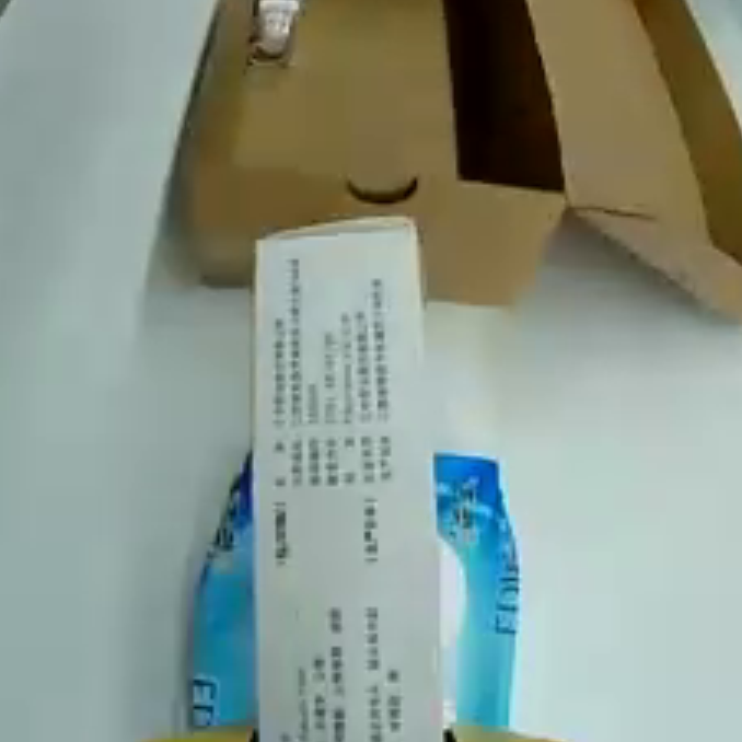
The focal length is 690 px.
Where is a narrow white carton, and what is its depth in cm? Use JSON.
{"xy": [346, 543], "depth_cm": 9.8}
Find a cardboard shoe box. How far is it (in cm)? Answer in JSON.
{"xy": [494, 73], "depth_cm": 35.8}
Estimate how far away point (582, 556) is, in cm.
30.4
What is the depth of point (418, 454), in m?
0.102
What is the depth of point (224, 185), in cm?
26.0
